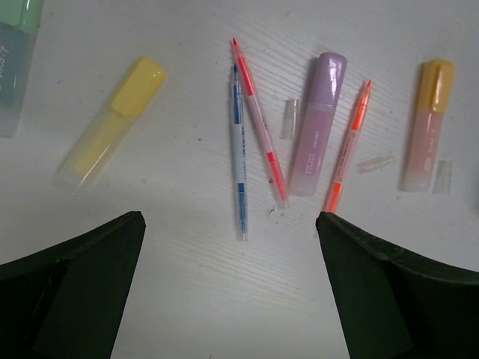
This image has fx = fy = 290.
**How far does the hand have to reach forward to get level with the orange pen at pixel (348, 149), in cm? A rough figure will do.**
10 cm in the pointing direction.

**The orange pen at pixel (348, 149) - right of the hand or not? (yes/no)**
yes

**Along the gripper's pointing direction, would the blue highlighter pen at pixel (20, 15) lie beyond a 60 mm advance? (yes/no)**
yes

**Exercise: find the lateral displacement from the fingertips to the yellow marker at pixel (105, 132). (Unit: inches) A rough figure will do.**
I'd say 4 in left.

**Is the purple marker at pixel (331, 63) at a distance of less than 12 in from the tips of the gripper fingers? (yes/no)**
yes

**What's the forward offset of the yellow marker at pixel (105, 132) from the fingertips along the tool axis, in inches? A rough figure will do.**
Roughly 3 in.

